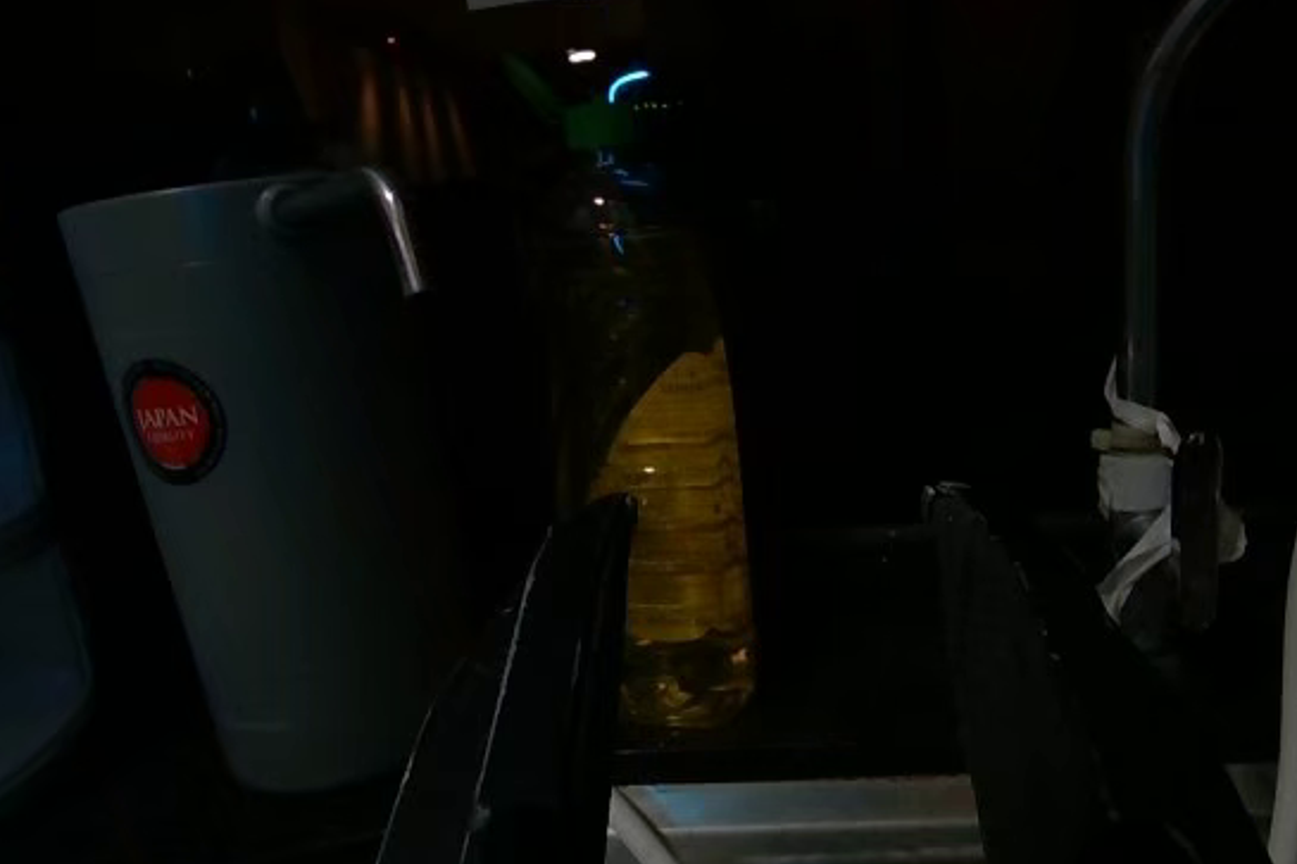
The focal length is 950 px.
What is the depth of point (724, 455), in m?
0.40
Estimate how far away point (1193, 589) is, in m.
0.35
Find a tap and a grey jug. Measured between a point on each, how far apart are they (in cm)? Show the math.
Tap: at (1143, 201), depth ≈ 36.4 cm
Grey jug: at (255, 508), depth ≈ 34.9 cm
Difference in the image plane ≈ 35.3 cm
Depth difference = 36.4 − 34.9 = 1.5 cm
Straight-line distance = √(difference in the image plane² + depth difference²) = √(35.3² + 1.5²) = 35.3 cm
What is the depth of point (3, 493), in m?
0.42
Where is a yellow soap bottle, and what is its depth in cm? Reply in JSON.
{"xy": [667, 508], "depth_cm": 40.7}
